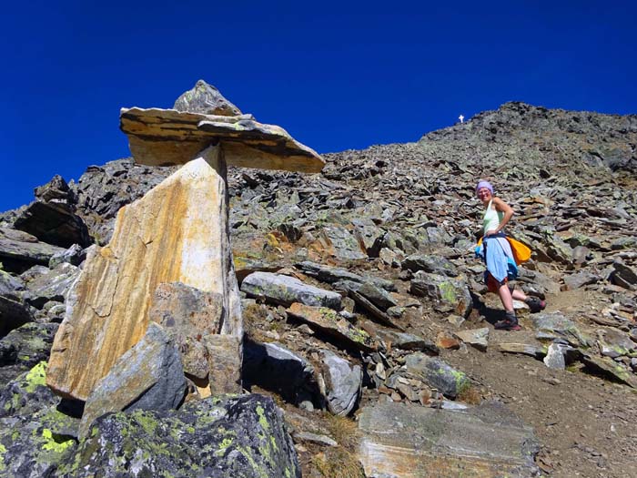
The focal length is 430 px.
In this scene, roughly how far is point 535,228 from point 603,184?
13528 mm

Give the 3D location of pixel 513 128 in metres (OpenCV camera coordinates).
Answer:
(23.70, -13.37, 52.69)

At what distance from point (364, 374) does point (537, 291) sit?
609 centimetres

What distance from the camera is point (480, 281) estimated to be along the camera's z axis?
10.8 m

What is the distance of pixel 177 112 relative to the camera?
18.2 ft

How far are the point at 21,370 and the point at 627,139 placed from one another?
5466 cm

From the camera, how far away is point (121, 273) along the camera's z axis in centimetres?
463

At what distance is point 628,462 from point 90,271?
20.0ft

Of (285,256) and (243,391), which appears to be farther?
(285,256)

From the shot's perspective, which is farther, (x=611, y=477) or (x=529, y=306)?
(x=529, y=306)

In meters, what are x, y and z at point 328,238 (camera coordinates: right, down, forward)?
(0.30, -0.03, 12.43)

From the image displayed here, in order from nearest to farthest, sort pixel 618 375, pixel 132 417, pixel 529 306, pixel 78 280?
pixel 132 417 < pixel 78 280 < pixel 618 375 < pixel 529 306

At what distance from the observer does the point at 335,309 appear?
7.50m

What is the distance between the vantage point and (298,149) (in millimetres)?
6109

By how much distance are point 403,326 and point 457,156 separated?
30.3m

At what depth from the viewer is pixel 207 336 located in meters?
4.29

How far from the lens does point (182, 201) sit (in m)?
5.13

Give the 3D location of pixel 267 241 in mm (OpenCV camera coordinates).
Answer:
(-1438, 76, 12141)

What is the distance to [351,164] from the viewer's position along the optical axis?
26391mm

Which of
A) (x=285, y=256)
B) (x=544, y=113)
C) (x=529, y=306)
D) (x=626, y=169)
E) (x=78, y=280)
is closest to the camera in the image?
(x=78, y=280)

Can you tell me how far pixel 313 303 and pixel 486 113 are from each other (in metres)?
58.9

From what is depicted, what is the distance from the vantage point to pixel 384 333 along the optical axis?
735cm
